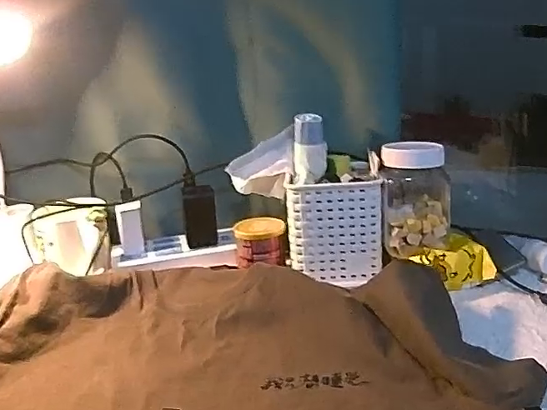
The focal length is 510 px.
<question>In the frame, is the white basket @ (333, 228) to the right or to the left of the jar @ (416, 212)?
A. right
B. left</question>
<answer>B.</answer>
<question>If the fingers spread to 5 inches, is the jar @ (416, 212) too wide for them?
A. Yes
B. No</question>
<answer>B.</answer>
